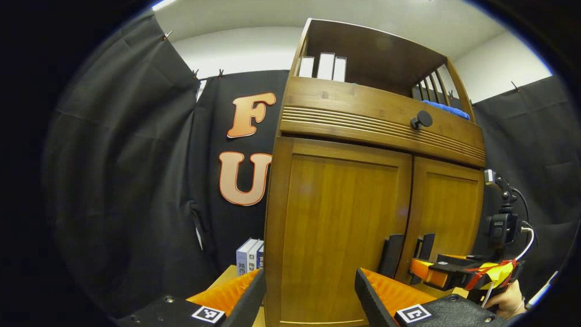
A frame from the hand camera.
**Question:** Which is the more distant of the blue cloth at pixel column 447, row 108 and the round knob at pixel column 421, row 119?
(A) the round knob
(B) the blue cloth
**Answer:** (B) the blue cloth

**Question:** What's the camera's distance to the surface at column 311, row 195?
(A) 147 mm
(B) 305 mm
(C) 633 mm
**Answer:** (B) 305 mm

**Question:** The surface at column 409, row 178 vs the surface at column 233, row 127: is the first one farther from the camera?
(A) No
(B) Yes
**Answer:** (A) No

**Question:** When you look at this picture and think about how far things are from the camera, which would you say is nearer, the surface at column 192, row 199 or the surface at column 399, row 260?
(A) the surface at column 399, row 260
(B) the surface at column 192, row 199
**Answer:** (A) the surface at column 399, row 260

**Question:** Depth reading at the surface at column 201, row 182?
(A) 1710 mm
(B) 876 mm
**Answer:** (B) 876 mm

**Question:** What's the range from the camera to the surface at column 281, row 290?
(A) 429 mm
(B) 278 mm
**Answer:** (B) 278 mm

